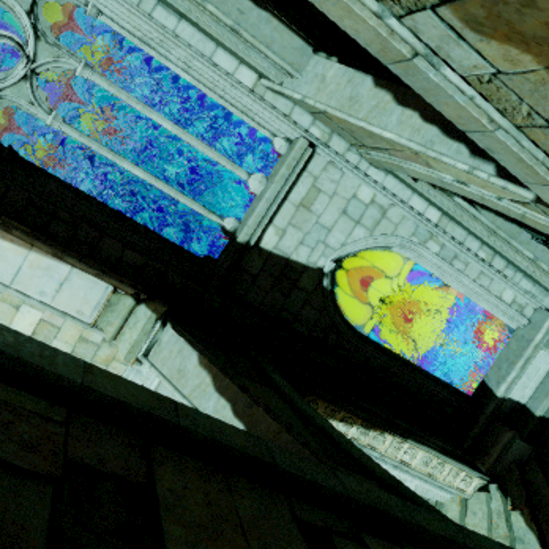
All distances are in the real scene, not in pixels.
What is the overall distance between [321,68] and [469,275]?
16.2 feet

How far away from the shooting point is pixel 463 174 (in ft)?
20.0

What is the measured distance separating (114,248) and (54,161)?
1.66 m

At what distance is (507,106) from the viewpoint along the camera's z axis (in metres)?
3.83

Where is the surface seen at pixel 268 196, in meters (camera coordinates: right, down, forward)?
(-0.10, -1.21, 7.60)

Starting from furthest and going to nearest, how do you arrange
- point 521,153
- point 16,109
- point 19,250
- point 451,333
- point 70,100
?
point 451,333 > point 70,100 > point 16,109 > point 19,250 > point 521,153

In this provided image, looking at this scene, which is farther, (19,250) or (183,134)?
(183,134)

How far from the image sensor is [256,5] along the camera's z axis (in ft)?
21.0

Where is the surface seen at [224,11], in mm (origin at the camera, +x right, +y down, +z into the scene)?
(-649, -3392, 6286)

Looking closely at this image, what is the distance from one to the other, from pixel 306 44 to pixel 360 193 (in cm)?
258

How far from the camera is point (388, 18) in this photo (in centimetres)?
344

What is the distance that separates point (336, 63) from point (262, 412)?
15.1 feet

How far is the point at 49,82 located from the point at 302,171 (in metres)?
7.39

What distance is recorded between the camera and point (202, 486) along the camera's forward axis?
3.70 m

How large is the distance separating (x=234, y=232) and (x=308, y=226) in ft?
3.99

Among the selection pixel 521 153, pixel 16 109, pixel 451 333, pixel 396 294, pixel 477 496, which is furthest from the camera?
pixel 396 294

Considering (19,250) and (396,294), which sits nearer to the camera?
(19,250)

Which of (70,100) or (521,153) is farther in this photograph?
(70,100)

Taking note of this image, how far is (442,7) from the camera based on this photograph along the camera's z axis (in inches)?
121

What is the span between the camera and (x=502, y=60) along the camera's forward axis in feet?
10.8

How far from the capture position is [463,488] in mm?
10188

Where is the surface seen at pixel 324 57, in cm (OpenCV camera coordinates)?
(65, -295, 673)

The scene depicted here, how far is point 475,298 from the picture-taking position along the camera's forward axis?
32.6ft
